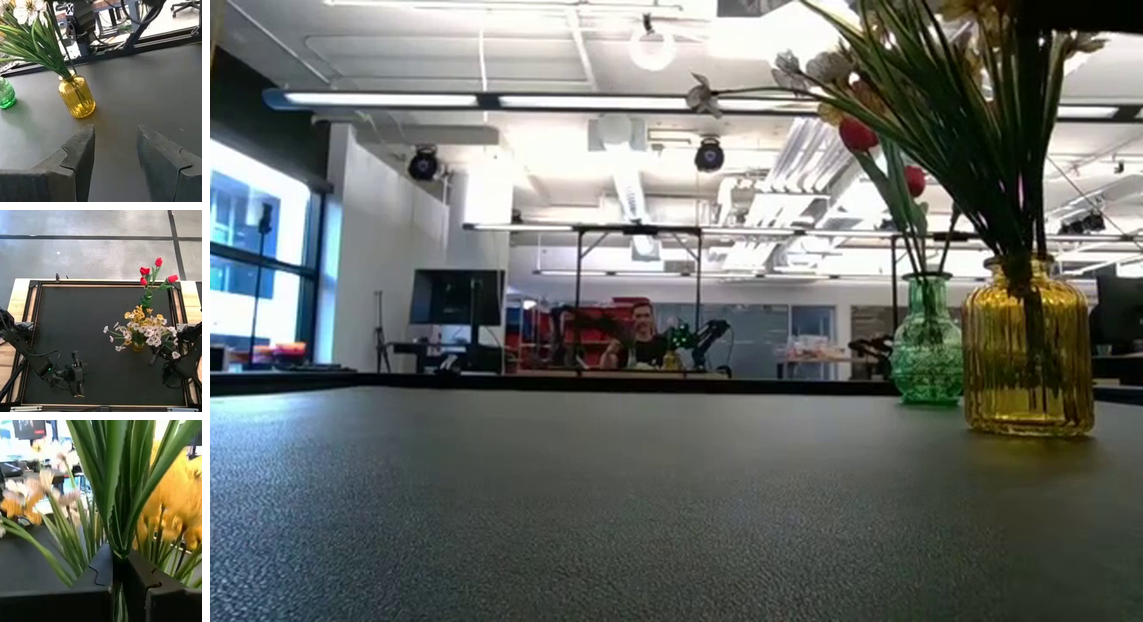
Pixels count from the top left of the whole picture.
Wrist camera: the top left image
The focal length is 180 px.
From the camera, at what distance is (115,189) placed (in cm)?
25.9

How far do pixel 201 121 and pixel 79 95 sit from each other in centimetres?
23.0

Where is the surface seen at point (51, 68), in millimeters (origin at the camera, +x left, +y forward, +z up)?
(92, 342, 61)

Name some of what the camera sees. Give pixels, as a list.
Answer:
- amber-yellow glass vase (77, 96)

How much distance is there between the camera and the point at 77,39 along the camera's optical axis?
23.59 inches

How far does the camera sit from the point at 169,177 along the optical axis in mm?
65

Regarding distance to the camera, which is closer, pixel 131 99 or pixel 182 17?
pixel 131 99

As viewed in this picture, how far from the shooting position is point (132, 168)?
0.907 ft

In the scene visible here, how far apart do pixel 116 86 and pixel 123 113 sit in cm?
10.5

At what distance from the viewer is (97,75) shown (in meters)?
0.54

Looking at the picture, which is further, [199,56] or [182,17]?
[182,17]

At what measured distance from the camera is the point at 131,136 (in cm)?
32.6

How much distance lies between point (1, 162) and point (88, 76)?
31.8cm

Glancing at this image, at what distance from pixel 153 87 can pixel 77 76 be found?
17.6 centimetres

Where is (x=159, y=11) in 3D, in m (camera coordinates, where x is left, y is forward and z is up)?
(-0.156, 0.484, 0.238)

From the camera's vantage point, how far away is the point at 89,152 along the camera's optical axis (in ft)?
0.28

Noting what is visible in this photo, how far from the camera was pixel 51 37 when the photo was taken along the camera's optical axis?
300 millimetres

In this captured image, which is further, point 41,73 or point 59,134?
point 41,73
